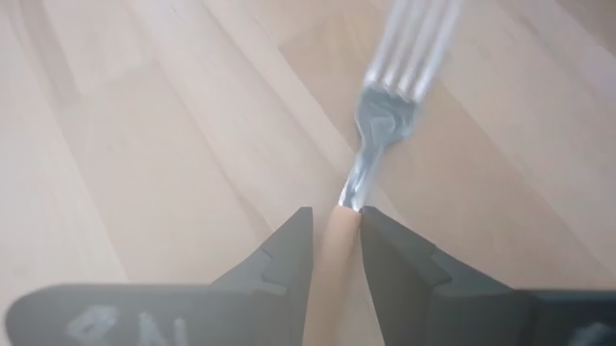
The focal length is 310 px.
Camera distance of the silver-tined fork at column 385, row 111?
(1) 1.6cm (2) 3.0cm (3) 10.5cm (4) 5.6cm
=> 3
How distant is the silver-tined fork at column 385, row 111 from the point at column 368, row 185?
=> 2.7cm.
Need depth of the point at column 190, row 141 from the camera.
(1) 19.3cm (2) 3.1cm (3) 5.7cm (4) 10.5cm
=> 4
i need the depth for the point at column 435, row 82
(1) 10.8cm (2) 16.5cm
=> 1
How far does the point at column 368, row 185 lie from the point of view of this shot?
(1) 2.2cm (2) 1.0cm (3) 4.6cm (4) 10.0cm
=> 4
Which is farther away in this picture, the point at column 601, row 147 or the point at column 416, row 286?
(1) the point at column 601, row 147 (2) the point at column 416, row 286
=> 1
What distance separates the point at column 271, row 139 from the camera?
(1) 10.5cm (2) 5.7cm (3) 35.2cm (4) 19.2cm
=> 1
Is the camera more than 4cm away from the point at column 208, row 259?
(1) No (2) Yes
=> 2
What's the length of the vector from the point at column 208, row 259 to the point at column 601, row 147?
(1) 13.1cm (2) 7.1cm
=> 1
